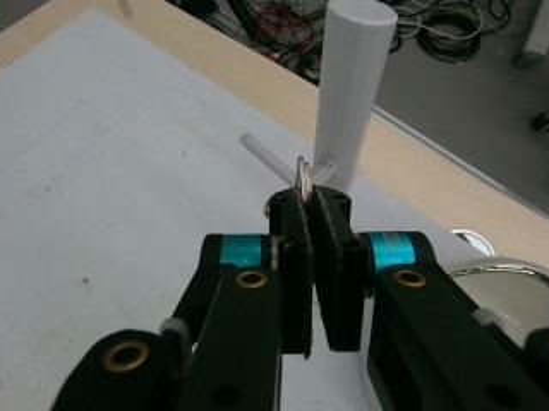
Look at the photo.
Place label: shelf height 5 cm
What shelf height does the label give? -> 5 cm
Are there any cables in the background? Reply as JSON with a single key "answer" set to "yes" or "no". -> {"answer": "yes"}
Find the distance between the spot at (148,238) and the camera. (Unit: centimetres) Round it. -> Around 35 centimeters.
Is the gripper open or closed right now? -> The gripper is closed, or very nearly so, with its two jaws almost together.
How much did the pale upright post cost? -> The photo can't tell me what the post cost.
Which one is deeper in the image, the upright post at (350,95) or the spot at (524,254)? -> The spot at (524,254) is the farther one.
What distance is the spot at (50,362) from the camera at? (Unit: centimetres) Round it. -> It's 31 centimeters away.
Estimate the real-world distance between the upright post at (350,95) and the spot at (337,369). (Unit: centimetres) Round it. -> Somewhere around 24 centimeters.
